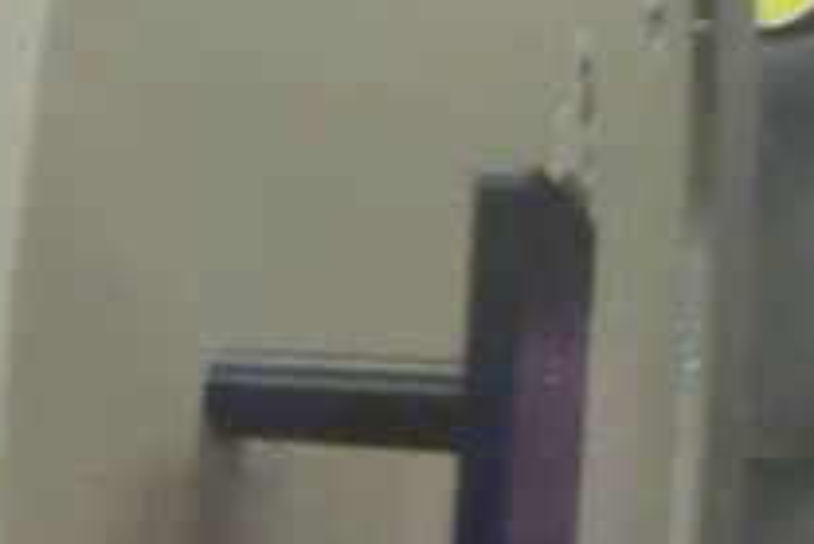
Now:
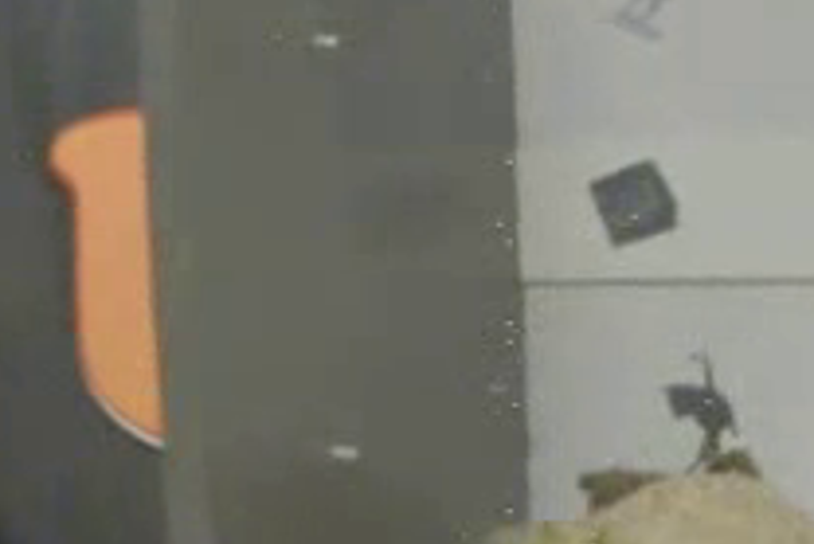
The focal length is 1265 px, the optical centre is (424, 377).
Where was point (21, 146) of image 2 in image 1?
out of view
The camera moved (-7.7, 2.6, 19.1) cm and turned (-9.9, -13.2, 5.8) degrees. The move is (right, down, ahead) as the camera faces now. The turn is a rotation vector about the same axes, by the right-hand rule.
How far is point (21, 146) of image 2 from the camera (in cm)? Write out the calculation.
In image 1: out of view, so can't triangulate
Depth by eye ≈ 103.7 cm
